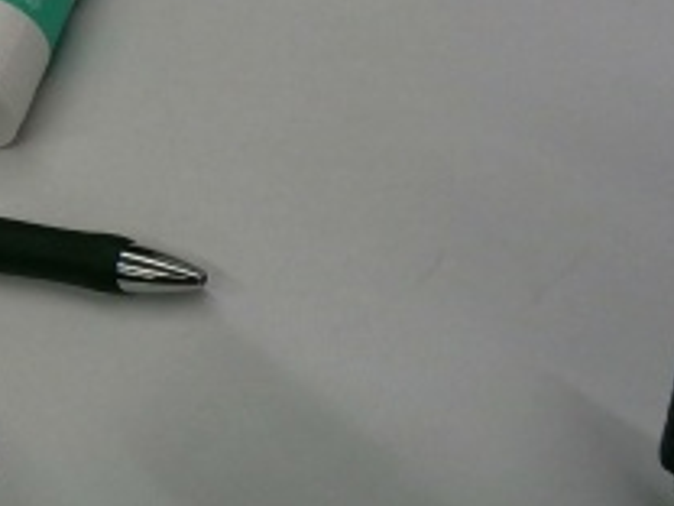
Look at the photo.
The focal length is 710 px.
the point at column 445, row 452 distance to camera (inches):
5
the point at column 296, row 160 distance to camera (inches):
6
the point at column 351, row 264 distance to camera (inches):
5
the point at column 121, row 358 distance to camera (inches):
5
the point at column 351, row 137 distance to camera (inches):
6
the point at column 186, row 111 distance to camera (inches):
7
